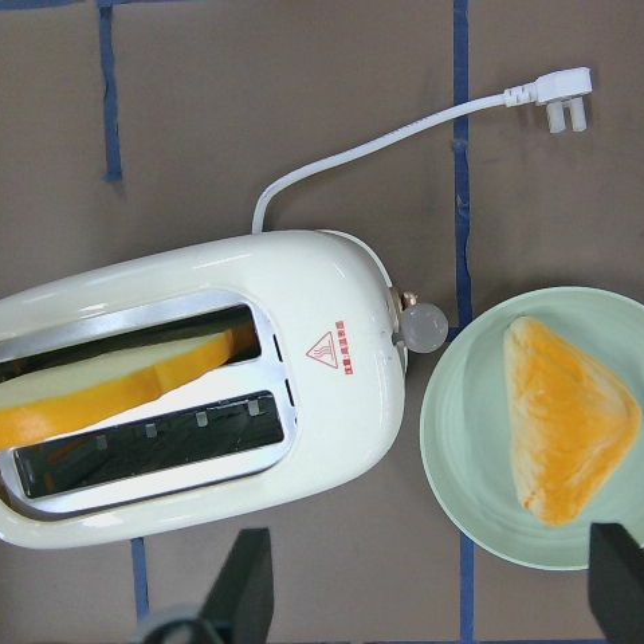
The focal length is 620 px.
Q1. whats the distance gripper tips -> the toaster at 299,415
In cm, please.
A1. 14.2 cm

